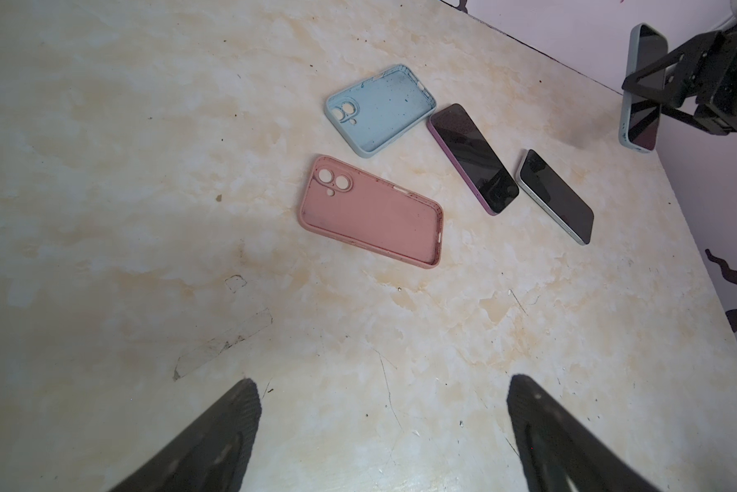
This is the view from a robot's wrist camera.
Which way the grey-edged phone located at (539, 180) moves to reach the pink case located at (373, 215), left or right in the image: left.
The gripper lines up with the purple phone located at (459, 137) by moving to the right.
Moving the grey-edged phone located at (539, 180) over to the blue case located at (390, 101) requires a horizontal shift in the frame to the left.
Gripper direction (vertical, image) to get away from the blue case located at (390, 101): down.
